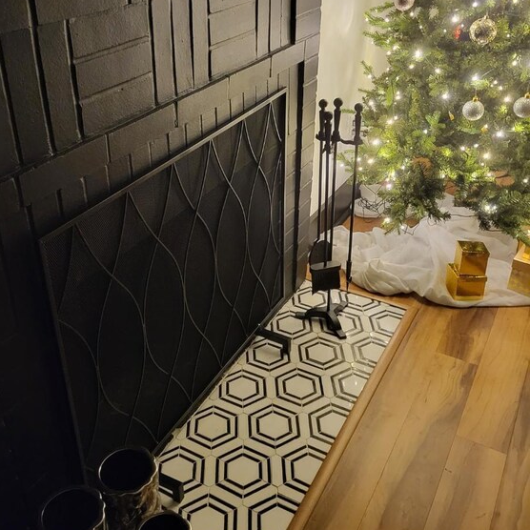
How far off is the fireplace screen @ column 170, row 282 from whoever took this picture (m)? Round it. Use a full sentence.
The estimated depth of the fireplace screen @ column 170, row 282 from the camera is 1.8 meters.
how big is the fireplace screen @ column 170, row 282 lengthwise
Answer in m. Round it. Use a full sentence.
End to end, the fireplace screen @ column 170, row 282 spans about 0.9 meters.
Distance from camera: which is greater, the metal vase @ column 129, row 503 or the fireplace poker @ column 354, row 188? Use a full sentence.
Measured from the camera, the farther of the metal vase @ column 129, row 503 and the fireplace poker @ column 354, row 188 is the fireplace poker.
